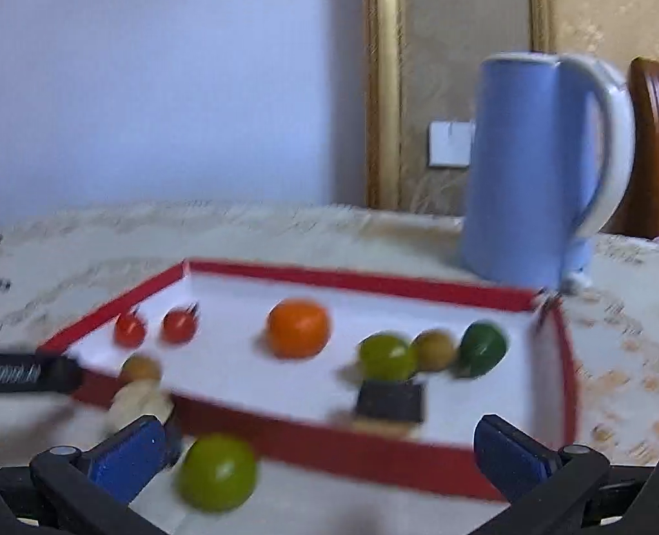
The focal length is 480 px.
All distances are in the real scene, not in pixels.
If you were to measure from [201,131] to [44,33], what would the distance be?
0.547 metres

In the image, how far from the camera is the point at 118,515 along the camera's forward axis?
0.205 ft

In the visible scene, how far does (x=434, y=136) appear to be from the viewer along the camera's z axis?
3.161ft

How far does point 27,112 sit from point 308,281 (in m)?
1.123

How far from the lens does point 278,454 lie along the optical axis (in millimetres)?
218

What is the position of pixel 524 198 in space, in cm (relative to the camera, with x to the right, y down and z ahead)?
(18.6, -6.8, 43.3)

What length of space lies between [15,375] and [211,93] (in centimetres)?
100.9

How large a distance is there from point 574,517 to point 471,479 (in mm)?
133

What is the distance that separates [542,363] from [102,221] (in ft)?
2.315

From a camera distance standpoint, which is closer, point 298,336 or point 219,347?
point 298,336

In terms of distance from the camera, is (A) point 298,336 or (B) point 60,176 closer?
(A) point 298,336

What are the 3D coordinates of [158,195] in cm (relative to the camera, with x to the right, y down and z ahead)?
(-41.8, -18.1, 112.6)

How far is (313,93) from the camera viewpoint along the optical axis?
1.043m

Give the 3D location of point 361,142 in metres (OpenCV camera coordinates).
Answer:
(0.072, -0.284, 1.070)

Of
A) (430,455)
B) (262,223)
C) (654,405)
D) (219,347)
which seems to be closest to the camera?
(430,455)

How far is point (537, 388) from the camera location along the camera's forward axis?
0.278 meters

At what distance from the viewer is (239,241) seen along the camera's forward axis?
0.608 metres

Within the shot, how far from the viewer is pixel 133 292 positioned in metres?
0.367

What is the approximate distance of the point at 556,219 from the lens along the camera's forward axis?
0.426m

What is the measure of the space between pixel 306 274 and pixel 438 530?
0.252 meters

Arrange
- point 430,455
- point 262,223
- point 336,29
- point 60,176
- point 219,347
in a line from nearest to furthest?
1. point 430,455
2. point 219,347
3. point 262,223
4. point 336,29
5. point 60,176

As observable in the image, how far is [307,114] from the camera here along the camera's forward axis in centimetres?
105.7

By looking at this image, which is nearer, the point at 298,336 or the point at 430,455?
the point at 430,455
